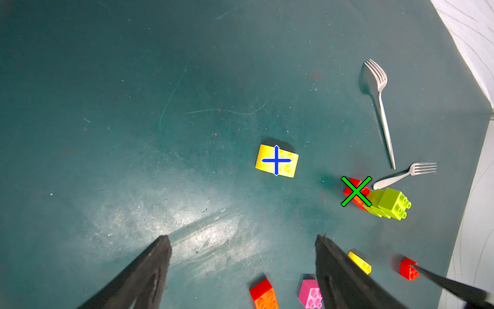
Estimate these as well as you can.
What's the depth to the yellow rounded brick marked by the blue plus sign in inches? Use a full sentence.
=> In this image, the depth of the yellow rounded brick marked by the blue plus sign is roughly 9.2 inches.
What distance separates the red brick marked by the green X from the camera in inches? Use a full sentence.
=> From the viewpoint of this photo, the red brick marked by the green X is 12.0 inches away.
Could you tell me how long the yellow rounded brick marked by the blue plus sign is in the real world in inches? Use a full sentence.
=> The longest side of the yellow rounded brick marked by the blue plus sign is approximately 2.2 inches.
